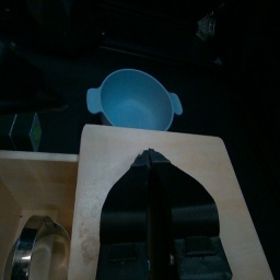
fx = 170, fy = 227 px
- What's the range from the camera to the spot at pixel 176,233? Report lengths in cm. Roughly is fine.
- 7 centimeters, roughly.
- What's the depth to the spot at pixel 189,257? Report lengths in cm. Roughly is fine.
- It's about 7 centimeters away.
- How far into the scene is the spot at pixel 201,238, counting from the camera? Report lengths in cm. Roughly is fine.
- Roughly 7 centimeters.
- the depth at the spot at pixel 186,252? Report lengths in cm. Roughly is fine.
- Approximately 7 centimeters.
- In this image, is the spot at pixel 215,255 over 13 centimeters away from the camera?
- No.
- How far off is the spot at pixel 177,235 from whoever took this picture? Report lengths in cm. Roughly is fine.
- Estimated at 7 centimeters.
